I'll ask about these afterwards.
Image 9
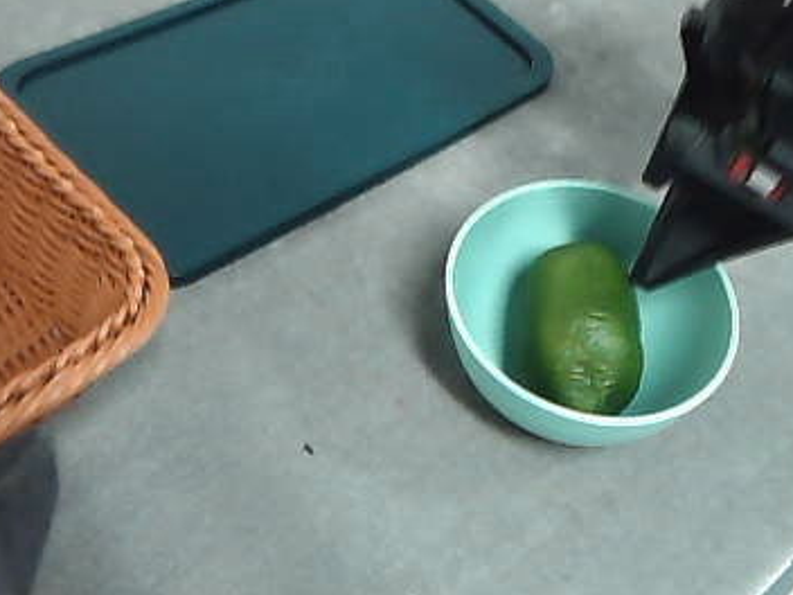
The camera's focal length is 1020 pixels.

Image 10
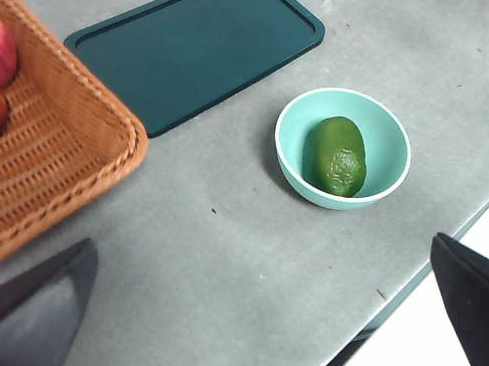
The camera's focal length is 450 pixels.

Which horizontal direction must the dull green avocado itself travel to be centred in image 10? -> left
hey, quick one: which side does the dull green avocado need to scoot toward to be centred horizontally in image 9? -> left
